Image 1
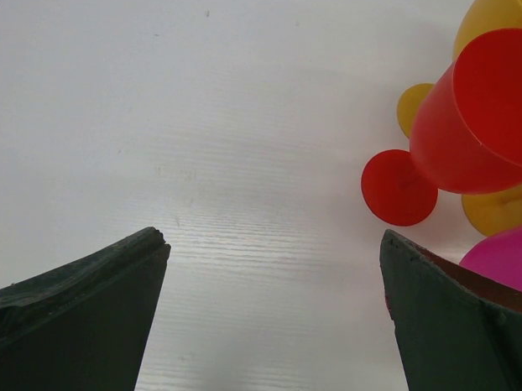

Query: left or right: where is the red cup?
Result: right
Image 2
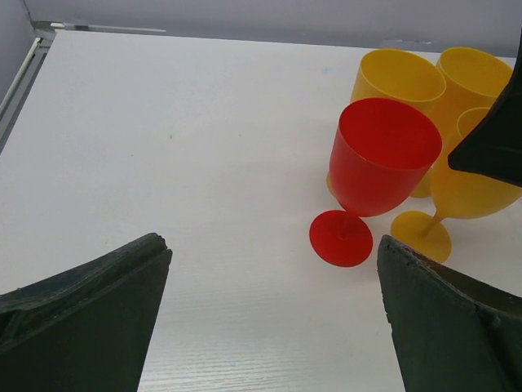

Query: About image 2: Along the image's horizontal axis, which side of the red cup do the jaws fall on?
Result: left
